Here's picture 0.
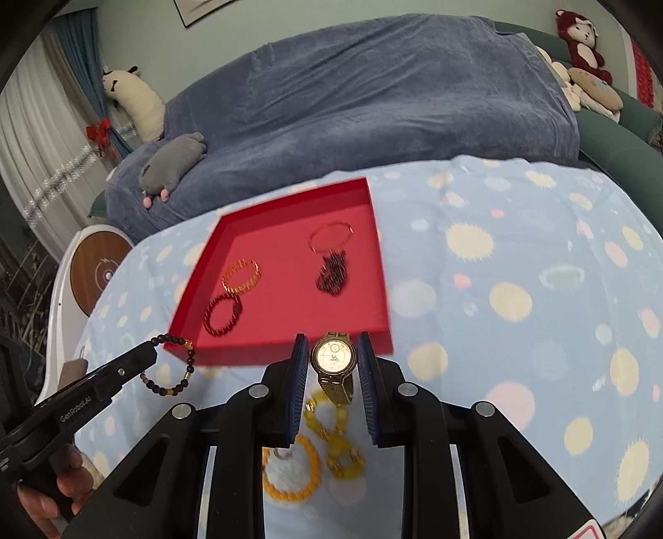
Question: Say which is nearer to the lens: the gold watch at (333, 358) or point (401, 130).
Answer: gold watch at (333, 358)

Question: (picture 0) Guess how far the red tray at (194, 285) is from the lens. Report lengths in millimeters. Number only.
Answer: 307

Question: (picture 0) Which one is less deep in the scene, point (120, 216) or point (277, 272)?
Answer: point (277, 272)

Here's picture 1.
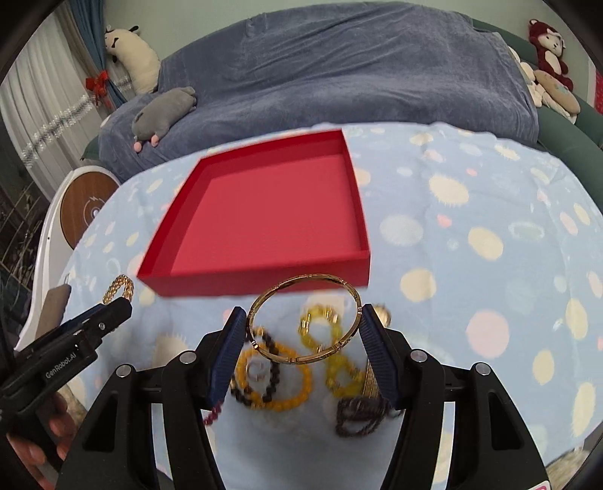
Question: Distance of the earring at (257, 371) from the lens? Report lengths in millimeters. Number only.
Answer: 179

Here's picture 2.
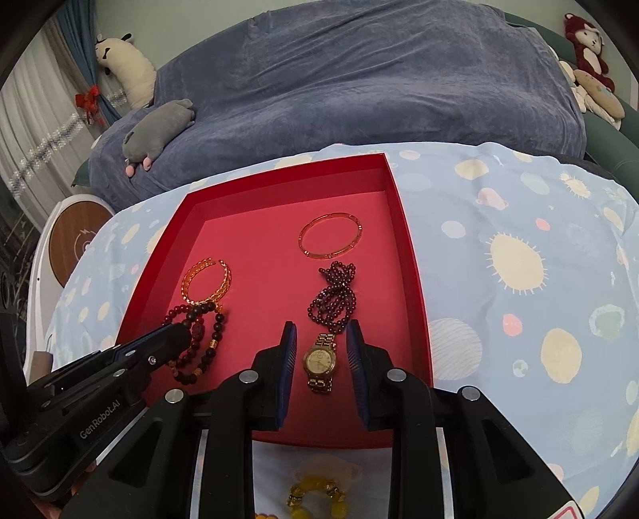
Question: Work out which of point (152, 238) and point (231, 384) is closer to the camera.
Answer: point (231, 384)

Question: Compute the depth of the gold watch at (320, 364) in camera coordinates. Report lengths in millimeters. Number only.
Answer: 150

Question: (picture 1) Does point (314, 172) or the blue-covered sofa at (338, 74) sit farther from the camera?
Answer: blue-covered sofa at (338, 74)

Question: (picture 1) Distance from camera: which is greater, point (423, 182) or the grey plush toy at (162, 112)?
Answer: grey plush toy at (162, 112)

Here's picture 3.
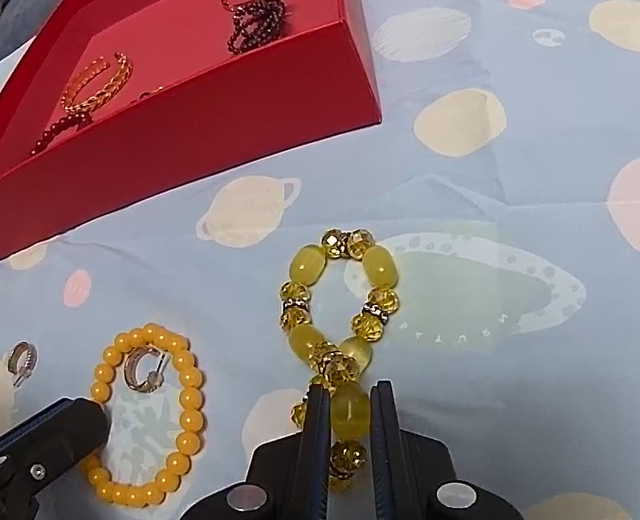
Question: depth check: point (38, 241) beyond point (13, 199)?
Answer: yes

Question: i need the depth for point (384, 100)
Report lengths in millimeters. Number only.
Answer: 198

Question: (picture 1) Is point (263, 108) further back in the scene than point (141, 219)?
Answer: yes

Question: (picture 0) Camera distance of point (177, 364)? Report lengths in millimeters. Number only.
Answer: 275

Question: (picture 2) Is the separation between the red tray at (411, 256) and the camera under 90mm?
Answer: no

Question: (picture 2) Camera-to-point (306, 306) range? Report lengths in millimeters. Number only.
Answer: 197

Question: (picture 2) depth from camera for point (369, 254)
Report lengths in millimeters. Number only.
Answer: 213

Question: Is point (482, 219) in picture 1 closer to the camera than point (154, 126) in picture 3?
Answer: no

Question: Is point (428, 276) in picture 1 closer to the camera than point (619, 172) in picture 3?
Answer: no

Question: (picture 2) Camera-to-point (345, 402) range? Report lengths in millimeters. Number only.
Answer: 144

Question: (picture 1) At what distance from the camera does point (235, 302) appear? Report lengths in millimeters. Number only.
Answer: 226

